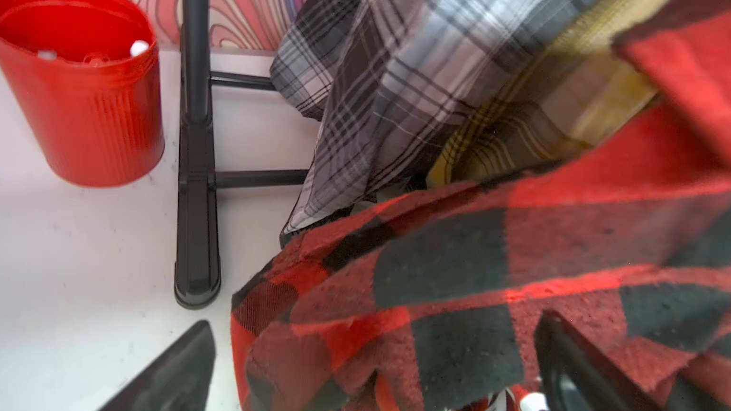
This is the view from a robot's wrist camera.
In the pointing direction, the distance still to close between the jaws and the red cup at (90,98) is eighteen centimetres.
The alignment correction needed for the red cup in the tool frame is twenty-two centimetres to the left and one centimetre up.
